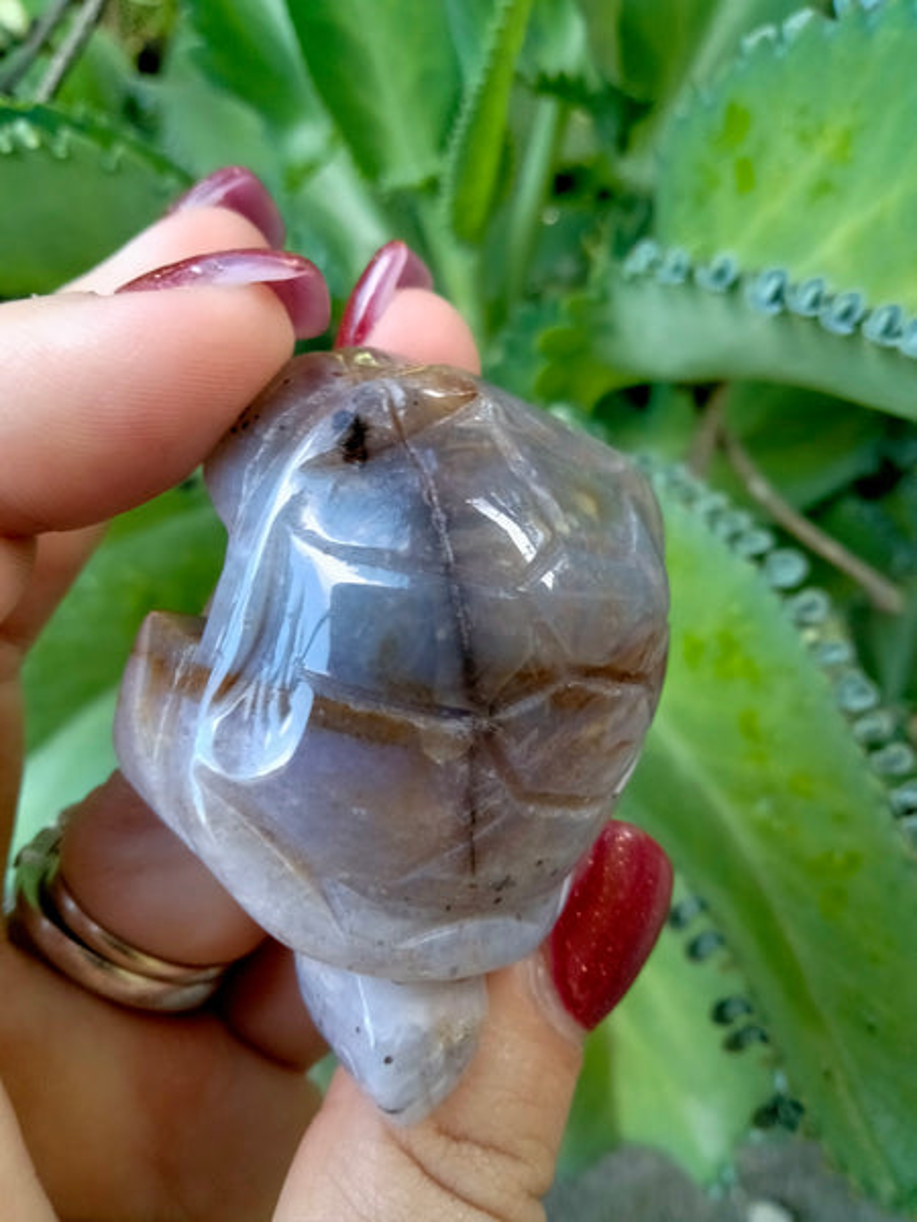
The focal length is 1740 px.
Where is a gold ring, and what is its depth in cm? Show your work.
Pixel: (94, 941)
Edge pixels: (17, 880), (194, 1009)
Span in the image = sqrt((194 - 17)^2 + (1009 - 880)^2) = 219 px
Actual span: about 1.9 cm
Depth = focal length * actual span / span in the image = 1740 * 1.9 / 219 = 15.1 cm
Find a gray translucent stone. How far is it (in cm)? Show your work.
Pixel: (404, 681)
Edge pixels: (361, 1078), (441, 369)
Span in the image = sqrt((441 - 361)^2 + (1078 - 369)^2) = 713 px
Actual span: about 4.7 cm
Depth = focal length * actual span / span in the image = 1740 * 4.7 / 713 = 11.5 cm
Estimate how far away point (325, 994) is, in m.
0.122
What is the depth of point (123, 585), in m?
0.168
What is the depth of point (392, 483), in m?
0.113
